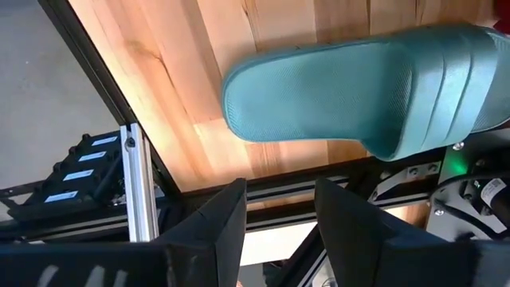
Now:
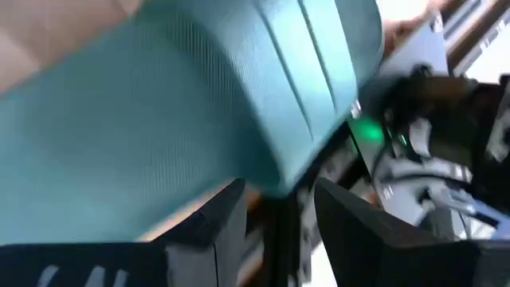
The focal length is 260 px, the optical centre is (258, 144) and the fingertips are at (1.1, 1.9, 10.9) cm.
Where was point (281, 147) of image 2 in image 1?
[401, 137]
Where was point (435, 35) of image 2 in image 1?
out of view
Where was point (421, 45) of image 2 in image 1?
out of view
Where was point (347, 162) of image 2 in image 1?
[428, 174]
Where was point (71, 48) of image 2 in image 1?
[336, 39]
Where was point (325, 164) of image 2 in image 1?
[412, 166]
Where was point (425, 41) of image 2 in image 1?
out of view
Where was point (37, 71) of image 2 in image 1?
[315, 42]
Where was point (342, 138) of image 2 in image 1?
[437, 158]
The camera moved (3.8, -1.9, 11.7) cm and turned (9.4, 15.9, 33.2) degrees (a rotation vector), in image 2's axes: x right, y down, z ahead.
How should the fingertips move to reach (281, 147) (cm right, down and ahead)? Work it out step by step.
In image 1: (401, 137)
Lens distortion: small
With the camera's turn undone = (401, 137) rotated by (-9.4, -15.9, -33.2) degrees = (308, 126)
Parallax in x = 308 − 281 = 27 px
Pixels from centre = 308 − 258 = 50 px
Depth = (focal length × move right − pixels from centre × move ahead) / parallax = (260 × 3.8 − 50 × 11.7) / 27 = (988 − 585) / 27 = 403 / 27 = 14.9 cm
Right of the camera = (x − centre x) × depth / focal length = (281 − 258) × 14.9 / 260 = 1.3 cm
Down from the camera = (y − centre y) × depth / focal length = (147 − 144) × 14.9 / 260 = 0.2 cm
Offset = (right, down, depth) − fingertips = (1.3, 0.2, 14.9) − (1.1, 1.9, 10.9) = (0.2, -1.7, 4.0) cm
If I closed now, would that point be between the fingertips? no
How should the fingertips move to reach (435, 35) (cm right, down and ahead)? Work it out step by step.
In image 1: out of view, so can't triangulate
Estimated depth ≈ 22.9 cm
Right of the camera ≈ 15.8 cm
Down from the camera ≈ -9.8 cm
Offset = (right, down, depth) − fingertips = (15.8, -9.8, 22.9) − (1.1, 1.9, 10.9) = (14.7, -11.7, 12.0) cm
If I closed now, would that point be between the fingertips? no
